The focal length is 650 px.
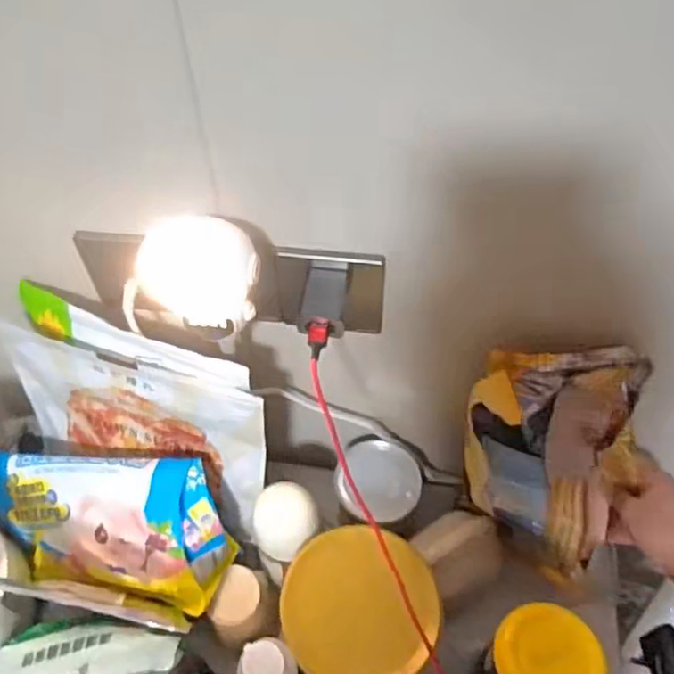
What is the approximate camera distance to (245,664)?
0.58m

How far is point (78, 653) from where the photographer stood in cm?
51.6

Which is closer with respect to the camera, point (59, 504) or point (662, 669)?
point (662, 669)

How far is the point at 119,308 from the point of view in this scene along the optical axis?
550mm

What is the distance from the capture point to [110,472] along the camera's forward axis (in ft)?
1.92

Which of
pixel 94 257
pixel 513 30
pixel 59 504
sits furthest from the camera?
pixel 59 504

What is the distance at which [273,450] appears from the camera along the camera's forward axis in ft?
2.46

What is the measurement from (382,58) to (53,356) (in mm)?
384

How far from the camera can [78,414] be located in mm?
641

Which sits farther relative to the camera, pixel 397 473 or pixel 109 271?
pixel 397 473

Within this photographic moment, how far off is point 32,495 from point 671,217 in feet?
1.95

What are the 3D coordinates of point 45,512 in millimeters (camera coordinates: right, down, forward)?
(-276, 165, 603)

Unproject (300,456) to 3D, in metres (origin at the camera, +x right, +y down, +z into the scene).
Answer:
(-0.044, 0.137, 0.759)

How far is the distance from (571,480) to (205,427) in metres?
0.33

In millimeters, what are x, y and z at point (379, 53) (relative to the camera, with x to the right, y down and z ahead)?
(33, -228, 518)

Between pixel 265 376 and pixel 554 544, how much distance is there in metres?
0.31

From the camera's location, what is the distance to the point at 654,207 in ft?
1.61

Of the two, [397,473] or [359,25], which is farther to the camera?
[397,473]

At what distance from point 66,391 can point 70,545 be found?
142mm

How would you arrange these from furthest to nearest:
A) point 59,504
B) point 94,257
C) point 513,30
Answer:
1. point 59,504
2. point 94,257
3. point 513,30

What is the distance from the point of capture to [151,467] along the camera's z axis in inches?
22.66

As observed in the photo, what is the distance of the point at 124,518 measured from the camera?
574 millimetres

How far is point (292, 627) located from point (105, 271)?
32.8 cm
